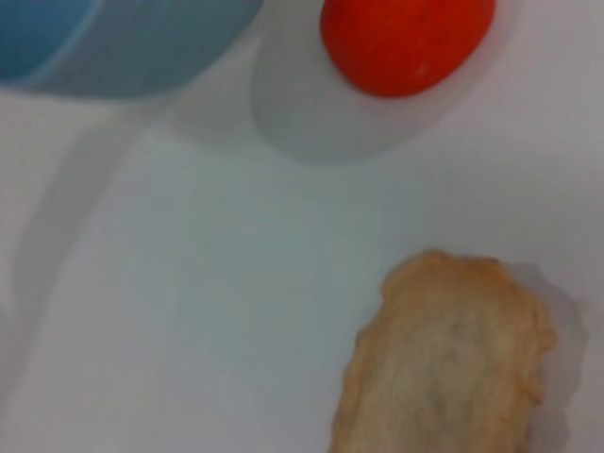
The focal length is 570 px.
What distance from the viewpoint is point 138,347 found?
0.309m

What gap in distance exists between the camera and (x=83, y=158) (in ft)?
1.340

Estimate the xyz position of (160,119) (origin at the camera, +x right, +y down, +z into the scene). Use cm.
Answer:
(-9.8, -7.2, 38.1)

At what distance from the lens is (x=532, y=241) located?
0.737 feet

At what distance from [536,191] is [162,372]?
198 millimetres

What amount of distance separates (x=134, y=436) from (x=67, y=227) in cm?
16.1

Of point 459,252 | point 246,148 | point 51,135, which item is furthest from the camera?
point 51,135

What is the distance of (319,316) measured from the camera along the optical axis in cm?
25.9

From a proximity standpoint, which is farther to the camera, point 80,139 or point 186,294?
point 80,139

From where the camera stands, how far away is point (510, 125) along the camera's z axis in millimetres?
250

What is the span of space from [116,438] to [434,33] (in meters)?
0.247

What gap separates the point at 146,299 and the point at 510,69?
221 millimetres

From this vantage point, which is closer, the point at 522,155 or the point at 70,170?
the point at 522,155

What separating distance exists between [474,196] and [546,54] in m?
0.073

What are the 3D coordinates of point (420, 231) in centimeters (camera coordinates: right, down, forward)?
(4.9, 0.2, 25.1)

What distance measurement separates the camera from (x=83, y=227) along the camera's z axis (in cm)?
37.6

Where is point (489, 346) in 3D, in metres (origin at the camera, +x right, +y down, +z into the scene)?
(0.057, 0.038, 0.182)

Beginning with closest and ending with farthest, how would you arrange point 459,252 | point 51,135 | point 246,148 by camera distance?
point 459,252 → point 246,148 → point 51,135

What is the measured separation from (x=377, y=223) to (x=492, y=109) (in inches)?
2.81

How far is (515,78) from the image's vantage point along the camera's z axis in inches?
10.13

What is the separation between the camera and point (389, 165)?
0.273m

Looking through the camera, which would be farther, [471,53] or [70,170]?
[70,170]

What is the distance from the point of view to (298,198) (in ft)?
0.962
